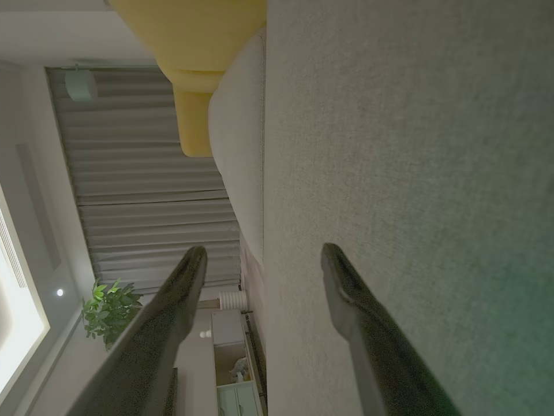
Between pixel (30, 107) and pixel (459, 264), the one that lies farther from the camera is pixel (30, 107).
Pixel (184, 286) appears at a camera distance of 0.081 m.
Going straight from pixel (30, 107) to pixel (459, 218) covers 4.172 m.
Relative to the camera, pixel (141, 148) sits at a depth of 3.445 m.
The real-world distance between pixel (459, 264) and pixel (457, 117) is approximately 0.053 m.
The camera sees pixel (457, 117) at a depth of 0.106 m.
